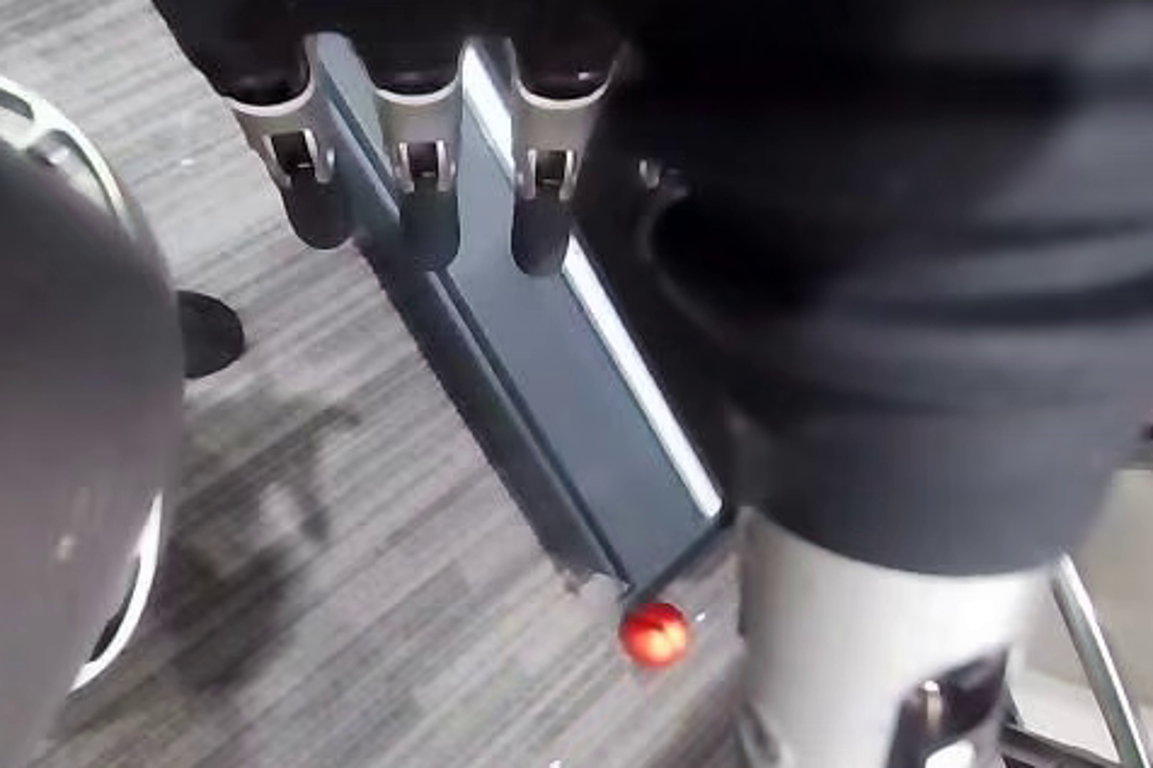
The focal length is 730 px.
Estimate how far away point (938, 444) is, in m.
0.073
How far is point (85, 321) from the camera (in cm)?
12.3
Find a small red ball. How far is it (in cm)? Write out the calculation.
Pixel: (655, 633)
Edge pixels: (621, 634), (689, 634)
Span in pixels = 689 - 621 = 68 px
Physical span ≈ 6.2 cm
Depth = focal length × physical span / span in pixels = 730 × 6.2 / 68 = 66.6 cm
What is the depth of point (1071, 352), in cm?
6.7
